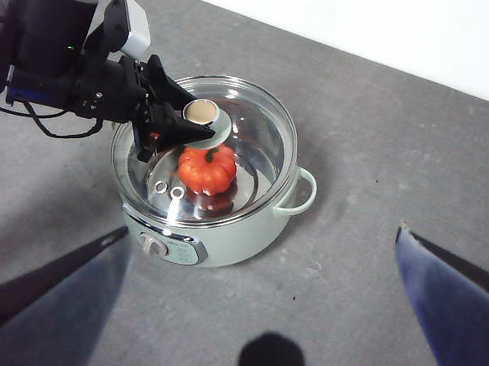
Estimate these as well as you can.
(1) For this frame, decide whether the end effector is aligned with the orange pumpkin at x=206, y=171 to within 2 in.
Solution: nope
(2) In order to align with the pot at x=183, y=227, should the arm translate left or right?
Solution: left
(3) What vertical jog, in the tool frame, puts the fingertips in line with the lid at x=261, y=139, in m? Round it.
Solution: down: 0.10 m
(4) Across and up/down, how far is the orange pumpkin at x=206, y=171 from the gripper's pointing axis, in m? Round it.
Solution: left: 0.08 m / down: 0.12 m
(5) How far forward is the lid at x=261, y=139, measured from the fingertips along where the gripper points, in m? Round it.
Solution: ~0.43 m
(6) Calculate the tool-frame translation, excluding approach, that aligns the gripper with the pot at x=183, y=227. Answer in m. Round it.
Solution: left: 0.09 m / down: 0.15 m
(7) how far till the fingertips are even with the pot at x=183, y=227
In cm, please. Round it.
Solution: ~26 cm
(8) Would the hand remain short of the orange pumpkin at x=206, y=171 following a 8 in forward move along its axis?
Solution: yep
